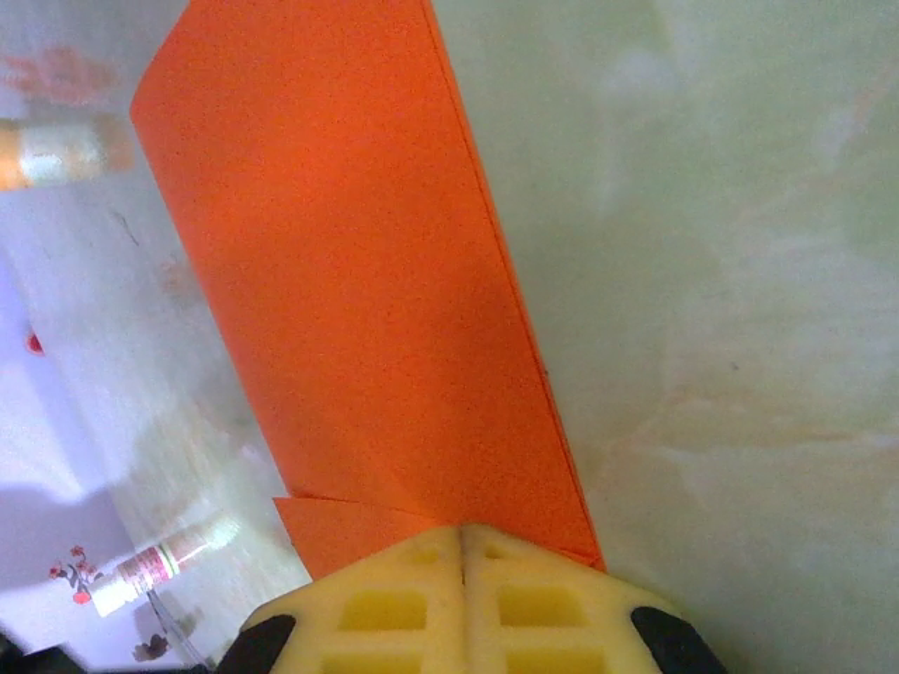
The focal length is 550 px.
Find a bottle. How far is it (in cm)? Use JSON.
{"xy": [163, 560], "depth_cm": 41.1}
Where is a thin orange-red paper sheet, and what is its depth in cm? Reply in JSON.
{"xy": [301, 125], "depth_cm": 8.6}
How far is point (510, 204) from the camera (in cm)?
6.3
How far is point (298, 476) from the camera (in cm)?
14.2
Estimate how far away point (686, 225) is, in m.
0.050
